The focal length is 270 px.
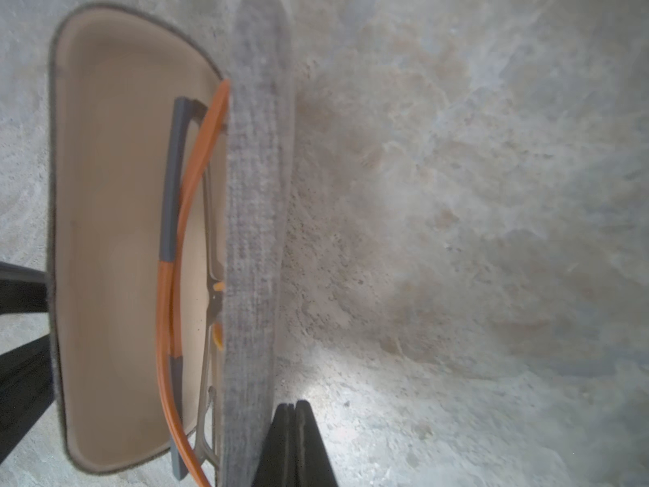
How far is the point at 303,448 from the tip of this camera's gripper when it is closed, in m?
0.029

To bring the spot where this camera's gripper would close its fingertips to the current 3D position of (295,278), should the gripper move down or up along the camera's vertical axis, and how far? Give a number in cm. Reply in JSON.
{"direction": "up", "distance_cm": 3.9}

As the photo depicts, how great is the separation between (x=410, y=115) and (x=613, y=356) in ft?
0.356

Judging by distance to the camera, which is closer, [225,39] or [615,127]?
[615,127]

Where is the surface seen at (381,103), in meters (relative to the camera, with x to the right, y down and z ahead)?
(0.022, -0.053, 0.118)

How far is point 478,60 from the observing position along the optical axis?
4.39 inches

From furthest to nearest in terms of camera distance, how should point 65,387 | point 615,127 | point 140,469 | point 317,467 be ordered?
point 140,469
point 615,127
point 65,387
point 317,467

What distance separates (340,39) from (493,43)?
0.185 ft

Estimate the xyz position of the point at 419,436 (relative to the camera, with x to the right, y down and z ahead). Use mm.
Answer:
(41, 78, 121)

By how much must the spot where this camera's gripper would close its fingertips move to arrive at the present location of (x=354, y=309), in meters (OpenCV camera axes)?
(0.024, -0.027, 0.032)

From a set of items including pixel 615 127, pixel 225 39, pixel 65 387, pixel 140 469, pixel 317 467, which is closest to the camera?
pixel 317 467

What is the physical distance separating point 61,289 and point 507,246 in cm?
16.1

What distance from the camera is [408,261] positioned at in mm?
119

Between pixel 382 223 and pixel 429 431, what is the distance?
86 mm

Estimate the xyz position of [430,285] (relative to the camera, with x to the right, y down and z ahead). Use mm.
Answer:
(43, 17, 118)

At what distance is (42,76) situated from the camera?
6.19 inches

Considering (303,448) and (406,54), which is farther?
(406,54)

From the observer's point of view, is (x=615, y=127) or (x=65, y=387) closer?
(x=65, y=387)

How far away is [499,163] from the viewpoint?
0.367 feet

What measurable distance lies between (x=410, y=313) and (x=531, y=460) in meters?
0.069

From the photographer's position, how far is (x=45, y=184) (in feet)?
0.527

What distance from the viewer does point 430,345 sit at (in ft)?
0.389

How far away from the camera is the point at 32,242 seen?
17.0 cm

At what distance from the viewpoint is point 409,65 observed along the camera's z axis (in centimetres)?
11.6

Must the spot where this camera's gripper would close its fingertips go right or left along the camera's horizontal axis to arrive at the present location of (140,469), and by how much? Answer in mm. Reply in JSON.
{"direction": "left", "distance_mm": 107}

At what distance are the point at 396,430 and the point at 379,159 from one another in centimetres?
11.1

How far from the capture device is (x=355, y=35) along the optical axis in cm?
11.9
